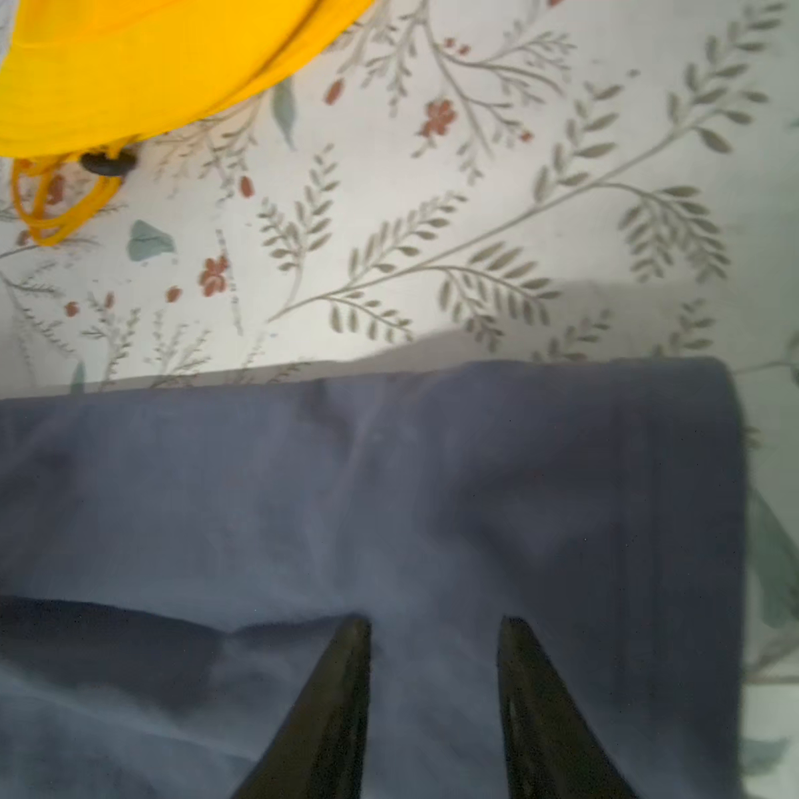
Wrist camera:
To line the gripper up with the yellow cloth hat at <146, 62>, it needs to move 0.12 meters left.
Projected onto the approach axis, the distance from the fingertips to the yellow cloth hat at <146, 62> comes to 0.17 meters.
